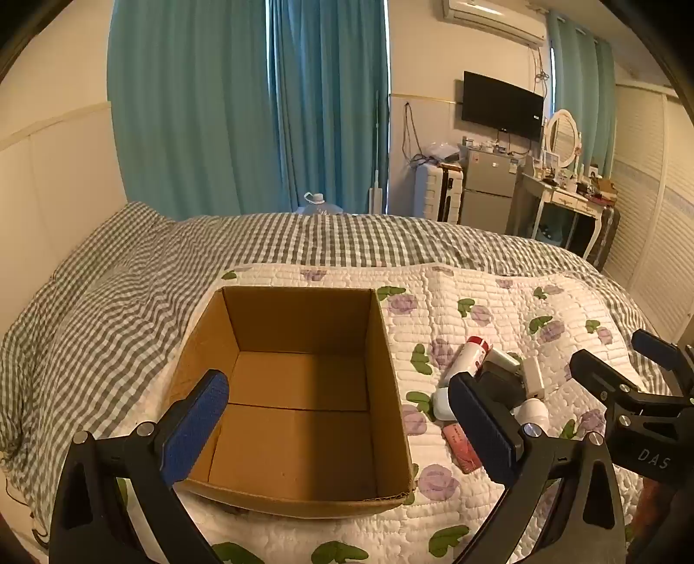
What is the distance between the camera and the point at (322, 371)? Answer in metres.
approximately 0.324 m
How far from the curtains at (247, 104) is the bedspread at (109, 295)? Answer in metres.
approximately 1.585 m
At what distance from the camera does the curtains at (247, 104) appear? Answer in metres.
approximately 1.330 m
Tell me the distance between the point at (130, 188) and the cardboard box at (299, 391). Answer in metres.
approximately 0.995 m
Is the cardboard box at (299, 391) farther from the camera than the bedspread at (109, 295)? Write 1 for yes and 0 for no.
0
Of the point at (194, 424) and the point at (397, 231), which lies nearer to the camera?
the point at (194, 424)
